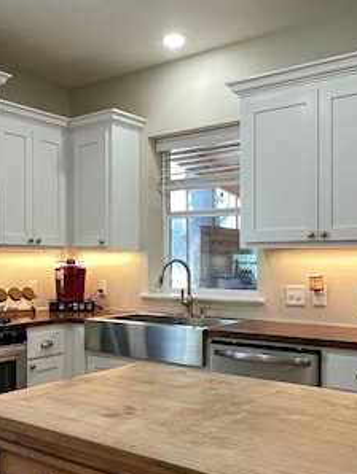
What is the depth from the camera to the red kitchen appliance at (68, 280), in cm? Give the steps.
Edges: (70, 257), (70, 303)
Real span across the line of sight: about 34.2 cm
Span in pixels = 303 - 257 = 46 px
Focal length: about 560 px
Depth = focal length * real span / span in pixels = 560 * 34.2 / 46 = 416.3 cm
